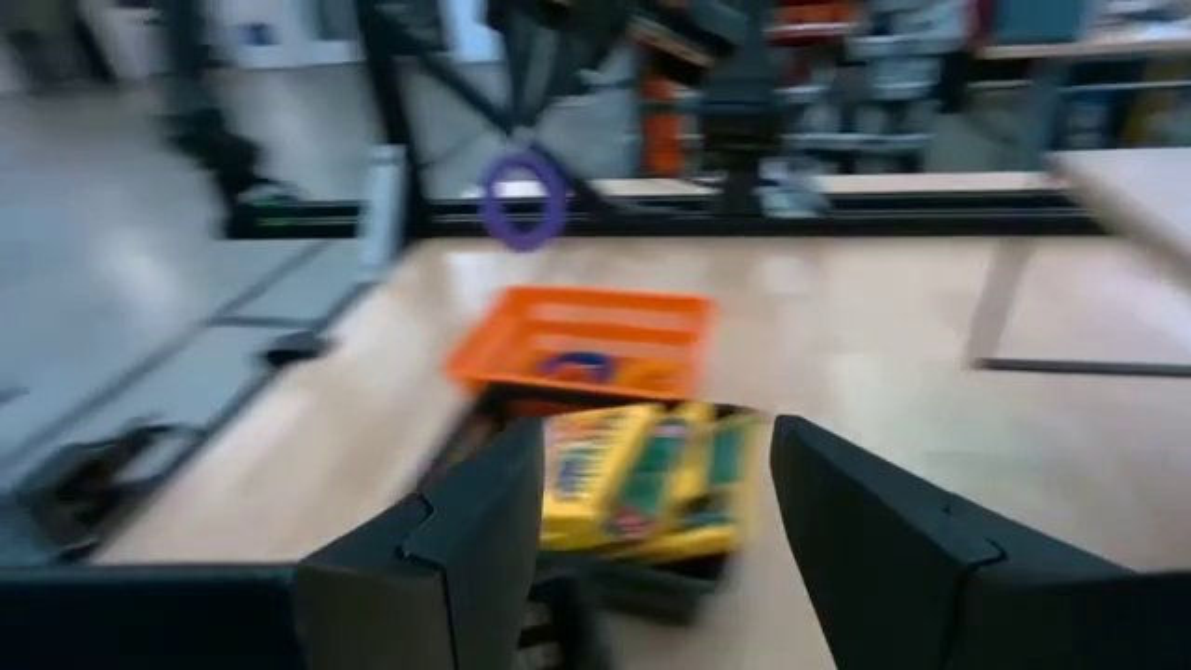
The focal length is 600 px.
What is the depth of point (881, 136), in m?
2.023
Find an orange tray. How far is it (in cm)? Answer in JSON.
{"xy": [642, 328], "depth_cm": 43.0}
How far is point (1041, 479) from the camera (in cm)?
32.9
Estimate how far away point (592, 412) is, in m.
0.316
